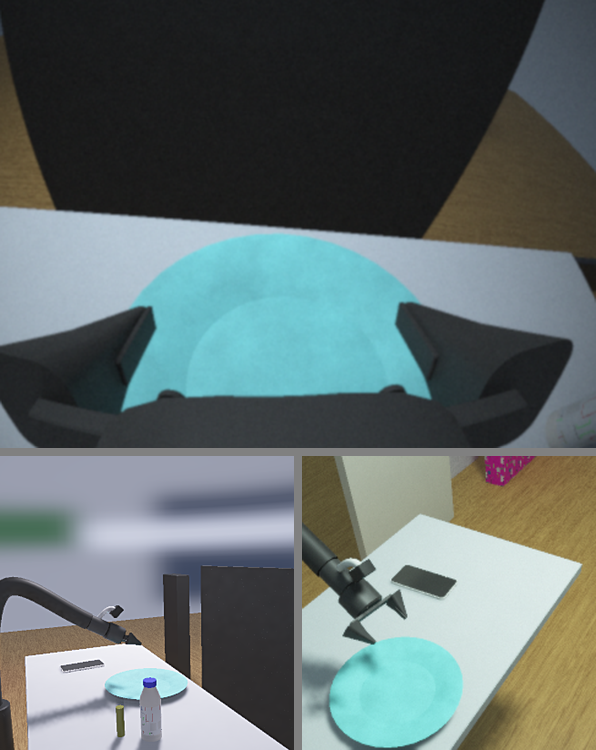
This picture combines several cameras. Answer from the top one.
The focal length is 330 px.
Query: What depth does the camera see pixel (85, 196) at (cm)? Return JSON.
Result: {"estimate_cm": 69.9}
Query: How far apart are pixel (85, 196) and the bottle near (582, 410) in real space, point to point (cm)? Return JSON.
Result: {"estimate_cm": 97.4}
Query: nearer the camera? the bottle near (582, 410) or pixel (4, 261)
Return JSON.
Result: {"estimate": "bottle near (582, 410)"}
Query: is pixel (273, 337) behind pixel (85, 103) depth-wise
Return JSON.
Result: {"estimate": false}
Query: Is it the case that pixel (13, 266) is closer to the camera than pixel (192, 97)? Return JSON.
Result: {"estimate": true}
